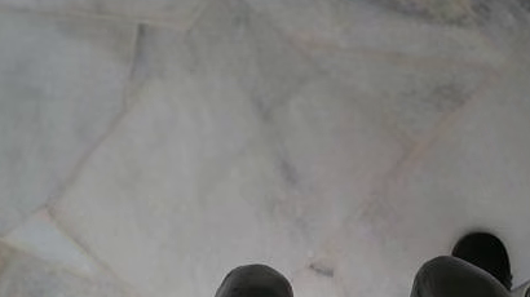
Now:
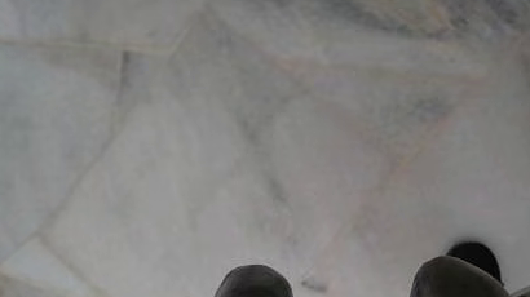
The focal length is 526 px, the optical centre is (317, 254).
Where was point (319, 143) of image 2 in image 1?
[334, 126]
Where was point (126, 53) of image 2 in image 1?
[141, 26]
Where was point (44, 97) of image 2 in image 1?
[57, 68]
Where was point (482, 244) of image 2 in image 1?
[493, 235]
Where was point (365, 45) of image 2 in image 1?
[384, 29]
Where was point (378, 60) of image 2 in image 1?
[396, 44]
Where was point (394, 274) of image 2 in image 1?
[403, 261]
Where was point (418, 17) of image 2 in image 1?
[439, 2]
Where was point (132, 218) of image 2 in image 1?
[141, 194]
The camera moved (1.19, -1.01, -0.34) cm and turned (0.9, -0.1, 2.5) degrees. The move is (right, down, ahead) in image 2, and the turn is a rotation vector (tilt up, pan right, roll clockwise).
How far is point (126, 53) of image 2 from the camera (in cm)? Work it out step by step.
In image 1: (141, 26)
Lens distortion: small
Corrected for the turn = (141, 26) rotated by (-0.9, 0.1, -2.5) degrees = (134, 44)
Shift in y = 44 - 53 = -9 px, too small to triangulate
Depth ≈ 69.8 cm
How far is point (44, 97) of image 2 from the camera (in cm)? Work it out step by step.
In image 1: (57, 68)
Lens distortion: small
Corrected for the turn = (57, 68) rotated by (-0.9, 0.1, -2.5) degrees = (52, 89)
Shift in x = 52 - 44 = 8 px, too small to triangulate
Depth ≈ 71.4 cm
